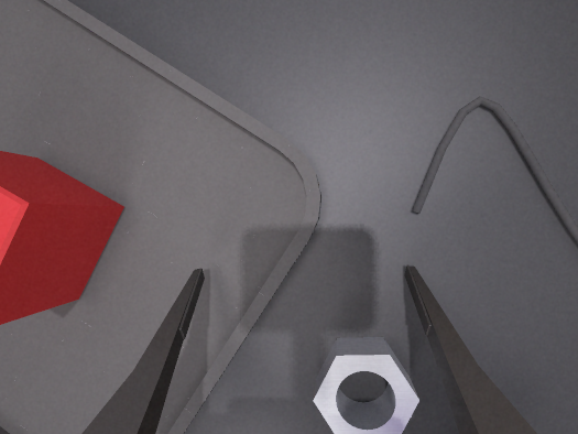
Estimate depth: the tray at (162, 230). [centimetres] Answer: 16.8
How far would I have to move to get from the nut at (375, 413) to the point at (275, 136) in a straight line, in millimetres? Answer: 134
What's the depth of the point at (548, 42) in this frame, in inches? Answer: 5.6
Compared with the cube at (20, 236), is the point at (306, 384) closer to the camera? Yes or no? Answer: no
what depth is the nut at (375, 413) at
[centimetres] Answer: 14.5
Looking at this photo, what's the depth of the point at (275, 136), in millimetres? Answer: 152
